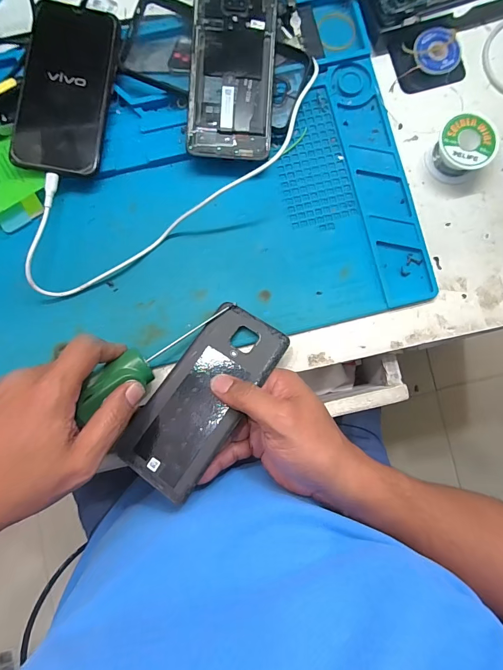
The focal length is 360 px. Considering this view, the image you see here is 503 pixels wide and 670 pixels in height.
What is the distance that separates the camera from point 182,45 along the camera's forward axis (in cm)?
34.2

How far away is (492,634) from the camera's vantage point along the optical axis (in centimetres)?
20.1

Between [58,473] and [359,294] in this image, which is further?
[359,294]

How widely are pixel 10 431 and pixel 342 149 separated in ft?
1.172

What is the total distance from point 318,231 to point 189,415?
207mm

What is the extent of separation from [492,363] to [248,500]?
46.00 inches

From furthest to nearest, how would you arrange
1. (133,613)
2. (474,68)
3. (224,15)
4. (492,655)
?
(474,68) → (224,15) → (133,613) → (492,655)

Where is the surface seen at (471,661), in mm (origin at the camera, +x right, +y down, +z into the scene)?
(111, 164, 179)

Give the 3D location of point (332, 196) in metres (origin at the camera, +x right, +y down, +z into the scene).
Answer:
(0.078, -0.133, 0.341)

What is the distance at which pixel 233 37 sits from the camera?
32.0 cm

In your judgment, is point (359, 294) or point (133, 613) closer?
point (133, 613)

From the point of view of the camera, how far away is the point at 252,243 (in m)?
0.333

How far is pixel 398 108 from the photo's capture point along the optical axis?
0.352 m

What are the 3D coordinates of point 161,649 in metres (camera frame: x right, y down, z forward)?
(-0.048, 0.169, 0.191)

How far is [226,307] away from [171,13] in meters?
0.286

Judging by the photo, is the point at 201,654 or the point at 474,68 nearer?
the point at 201,654

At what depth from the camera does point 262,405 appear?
0.265m

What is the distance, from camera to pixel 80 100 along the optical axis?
32.0 cm

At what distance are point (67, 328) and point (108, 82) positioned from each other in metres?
0.228

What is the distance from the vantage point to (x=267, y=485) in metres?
0.299

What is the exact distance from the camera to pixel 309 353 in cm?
33.0

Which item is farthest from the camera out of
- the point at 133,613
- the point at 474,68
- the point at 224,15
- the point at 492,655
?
the point at 474,68

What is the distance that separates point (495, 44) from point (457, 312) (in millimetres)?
279
